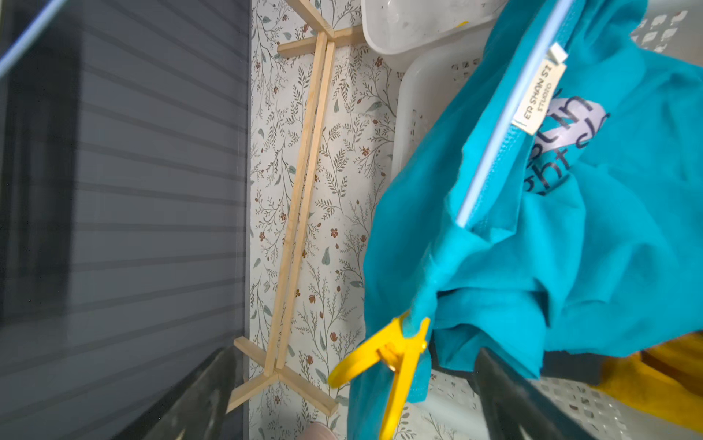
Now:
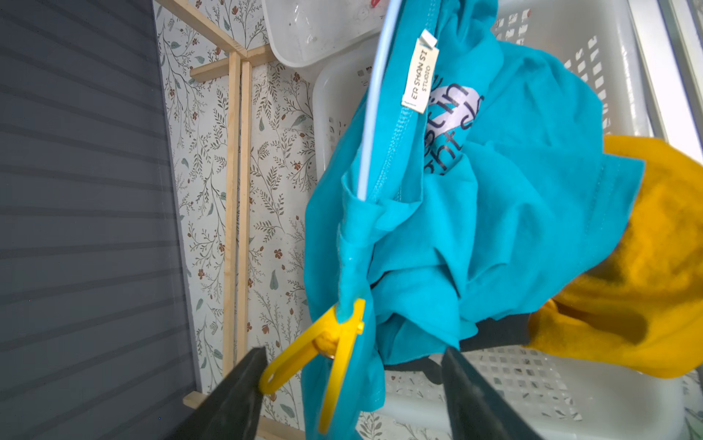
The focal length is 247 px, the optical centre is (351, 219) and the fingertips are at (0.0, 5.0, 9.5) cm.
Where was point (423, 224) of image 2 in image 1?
[521, 249]
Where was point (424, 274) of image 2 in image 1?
[511, 296]
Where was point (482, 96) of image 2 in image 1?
[609, 114]
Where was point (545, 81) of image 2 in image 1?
[694, 103]
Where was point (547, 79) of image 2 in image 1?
[697, 101]
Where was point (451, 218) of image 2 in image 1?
[554, 246]
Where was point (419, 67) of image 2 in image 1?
[538, 84]
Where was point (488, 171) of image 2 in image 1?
[599, 198]
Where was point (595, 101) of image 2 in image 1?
out of view
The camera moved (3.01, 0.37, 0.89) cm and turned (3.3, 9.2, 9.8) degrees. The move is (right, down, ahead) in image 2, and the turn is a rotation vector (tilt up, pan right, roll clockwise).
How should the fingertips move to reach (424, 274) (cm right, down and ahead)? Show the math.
Same point in image 1: (511, 296)
Lens distortion: small
Corrected for the turn = (511, 296) rotated by (-3.3, -9.2, -9.8) degrees = (472, 281)
Shift in x = 472 - 424 = 48 px
Pixels from centre = 472 - 351 = 121 px
Depth = (focal length × move right - pixels from centre × move ahead) / shift = (247 × 3.01 - 121 × 0.89) / 48 = (743.47 - 107.69) / 48 = 635.78 / 48 = 13.2 cm
Right of the camera = (x - centre x) × depth / focal length = (424 - 351) × 13.2 / 247 = 3.9 cm
Down from the camera = (y - centre y) × depth / focal length = (274 - 219) × 13.2 / 247 = 2.9 cm
Offset = (right, down, depth) - fingertips = (3.9, 2.9, 13.2) - (0.0, 5.0, 9.5) = (3.9, -2.1, 3.7) cm
Is that point where the fingertips would close? no
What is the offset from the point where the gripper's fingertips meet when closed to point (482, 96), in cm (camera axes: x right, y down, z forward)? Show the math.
Same point in image 1: (609, 114)
Lens distortion: small
Corrected for the turn = (609, 114) rotated by (-3.3, -9.2, -9.8) degrees = (517, 110)
Shift in x = 517 - 482 = 35 px
Pixels from centre = 517 - 351 = 166 px
Depth = (focal length × move right - pixels from centre × move ahead) / shift = (247 × 3.01 - 166 × 0.89) / 35 = (743.47 - 147.74) / 35 = 595.73 / 35 = 17.0 cm
Right of the camera ≈ 9.0 cm
Down from the camera ≈ -7.9 cm
Offset = (right, down, depth) - fingertips = (9.0, -7.9, 17.0) - (0.0, 5.0, 9.5) = (9.0, -12.9, 7.5) cm
Is that point where the fingertips would close? no
